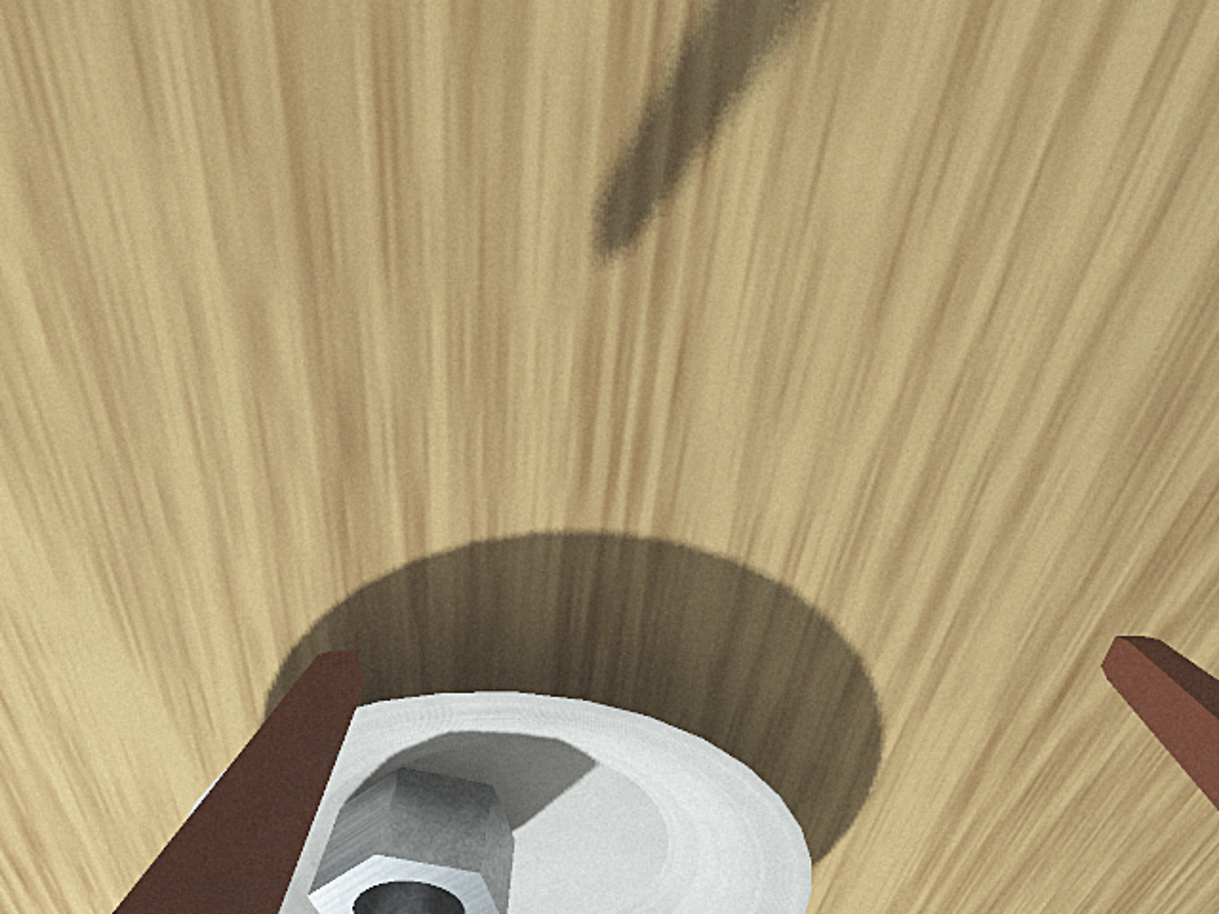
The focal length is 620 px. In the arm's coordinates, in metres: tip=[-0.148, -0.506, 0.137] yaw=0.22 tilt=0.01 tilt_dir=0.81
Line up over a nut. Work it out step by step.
Nut: at (418, 846)
Spot straight below the gripper: (695, 511)
Error right in the image ~ -0.059 m
Error up in the image ~ -0.069 m
Image right, in the arm's axes = (cos(yaw), sin(yaw)) = (cos(0.22), sin(0.22)) = (0.976, 0.218)
Image up, in the arm's axes = (-sin(yaw), cos(yaw)) = (-0.218, 0.976)
Move = error right * image right + error up * image up = -0.059 * (0.976, 0.218) + (-0.069) * (-0.218, 0.976) = (-0.043, -0.080) m
Goal = tip + move = (-0.148, -0.506) + (-0.043, -0.080) = (-0.191, -0.586) m
Length of the move = sqrt((-0.043)**2 + (-0.080)**2) = 0.091 m
Lined up to begin with (within 0.02 m)? 0.091 >= 0.02, so no
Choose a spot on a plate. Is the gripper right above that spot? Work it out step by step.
Plate: at (583, 806)
Spot straight below the gripper: (695, 511)
Error right in the image ~ -0.024 m
Error up in the image ~ -0.086 m
Image right, in the arm's axes = (cos(yaw), sin(yaw)) = (cos(0.22), sin(0.22)) = (0.976, 0.218)
Image up, in the arm's axes = (-sin(yaw), cos(yaw)) = (-0.218, 0.976)
Move = error right * image right + error up * image up = -0.024 * (0.976, 0.218) + (-0.086) * (-0.218, 0.976) = (-0.005, -0.089) m
Goal = tip + move = (-0.148, -0.506) + (-0.005, -0.089) = (-0.153, -0.595) m
Length of the move = sqrt((-0.005)**2 + (-0.089)**2) = 0.089 m
Lined up (within 0.02 m)? 0.089 >= 0.02, so no
